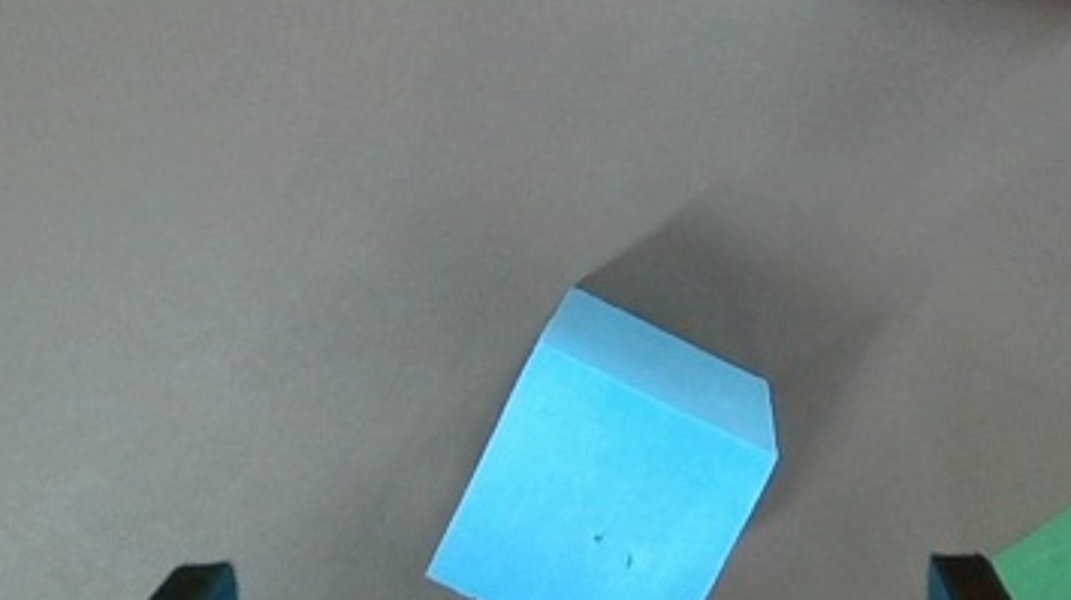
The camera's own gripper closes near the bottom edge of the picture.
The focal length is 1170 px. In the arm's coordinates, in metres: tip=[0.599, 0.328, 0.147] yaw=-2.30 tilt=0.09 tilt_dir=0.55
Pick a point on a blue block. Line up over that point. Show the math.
Blue block: pixel (626, 468)
Where the gripper would land: (646, 384)
Gap right in the image ≈ -0.005 m
Gap up in the image ≈ -0.017 m
Image right, in the arm's axes = (cos(yaw), sin(yaw)) = (cos(-2.30), sin(-2.30)) = (-0.666, -0.746)
Image up, in the arm's axes = (-sin(yaw), cos(yaw)) = (0.746, -0.666)
Move = gap right · image right + gap up · image up = -0.005 · (-0.666, -0.746) + (-0.017) · (0.746, -0.666) = (-0.009, 0.015) m
Goal = tip + move = (0.599, 0.328) + (-0.009, 0.015) = (0.590, 0.343) m
Distance to move = √((-0.009)² + 0.015²) = 0.017 m
Lined up already (within 0.02 m)? 0.017 < 0.02, so yes
